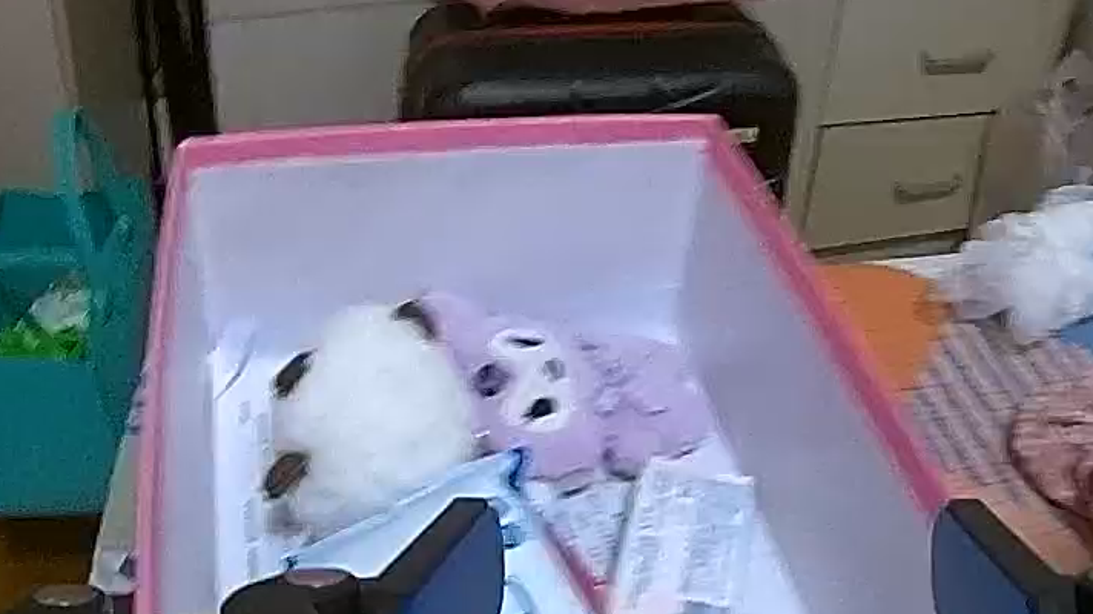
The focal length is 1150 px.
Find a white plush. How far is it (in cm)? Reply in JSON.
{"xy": [372, 412], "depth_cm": 34.4}
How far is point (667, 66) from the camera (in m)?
1.010
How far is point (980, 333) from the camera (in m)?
0.532
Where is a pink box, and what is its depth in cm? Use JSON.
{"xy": [628, 226], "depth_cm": 45.4}
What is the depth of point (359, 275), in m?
0.429
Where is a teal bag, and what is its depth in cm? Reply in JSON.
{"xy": [31, 412], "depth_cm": 84.5}
